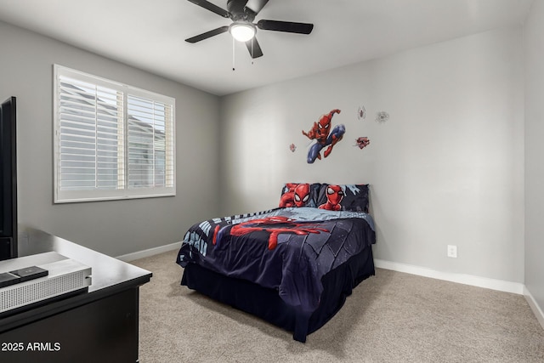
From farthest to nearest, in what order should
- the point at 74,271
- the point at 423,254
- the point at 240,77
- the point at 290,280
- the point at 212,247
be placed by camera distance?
the point at 240,77, the point at 423,254, the point at 212,247, the point at 290,280, the point at 74,271

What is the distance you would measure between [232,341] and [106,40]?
3129mm

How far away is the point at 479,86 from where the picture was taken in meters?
2.78

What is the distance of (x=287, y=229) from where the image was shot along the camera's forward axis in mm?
2289

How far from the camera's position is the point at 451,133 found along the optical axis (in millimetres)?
2924

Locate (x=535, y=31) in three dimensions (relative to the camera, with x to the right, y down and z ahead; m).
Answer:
(2.08, -1.18, 2.18)

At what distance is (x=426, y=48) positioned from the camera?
307cm

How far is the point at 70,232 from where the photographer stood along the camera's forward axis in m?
3.02

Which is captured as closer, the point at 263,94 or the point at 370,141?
the point at 370,141

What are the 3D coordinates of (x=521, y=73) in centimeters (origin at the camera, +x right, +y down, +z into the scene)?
(234, -101, 260)

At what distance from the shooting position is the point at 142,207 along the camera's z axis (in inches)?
146

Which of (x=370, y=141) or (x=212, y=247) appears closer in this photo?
(x=212, y=247)

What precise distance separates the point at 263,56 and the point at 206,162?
2.06 m

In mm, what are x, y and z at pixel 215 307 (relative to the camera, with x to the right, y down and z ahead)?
(-477, 1061, 2338)

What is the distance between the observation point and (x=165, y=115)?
4.04 metres

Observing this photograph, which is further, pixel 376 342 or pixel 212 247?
pixel 212 247

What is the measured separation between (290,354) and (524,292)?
2.34m

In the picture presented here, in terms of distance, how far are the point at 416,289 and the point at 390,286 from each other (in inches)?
9.0

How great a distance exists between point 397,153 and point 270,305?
2.28 meters

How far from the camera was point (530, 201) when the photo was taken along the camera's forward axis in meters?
2.31

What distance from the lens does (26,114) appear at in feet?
8.88

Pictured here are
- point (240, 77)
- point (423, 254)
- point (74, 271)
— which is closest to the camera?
point (74, 271)

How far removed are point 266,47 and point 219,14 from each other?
109 cm
